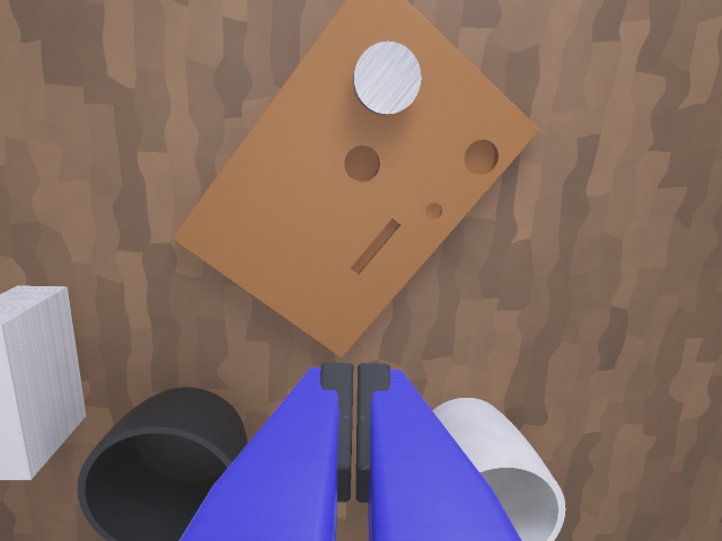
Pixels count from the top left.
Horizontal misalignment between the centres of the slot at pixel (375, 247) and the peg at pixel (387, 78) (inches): 4.2 in
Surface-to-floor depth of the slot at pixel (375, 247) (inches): 0.2 in
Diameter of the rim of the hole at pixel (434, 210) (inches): 0.4 in
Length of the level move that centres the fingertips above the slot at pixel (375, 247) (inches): 1.3 in
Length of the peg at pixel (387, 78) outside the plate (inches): 0.5 in
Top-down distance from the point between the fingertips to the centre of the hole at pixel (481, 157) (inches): 4.0 in
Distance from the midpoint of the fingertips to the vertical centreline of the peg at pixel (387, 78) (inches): 3.5 in
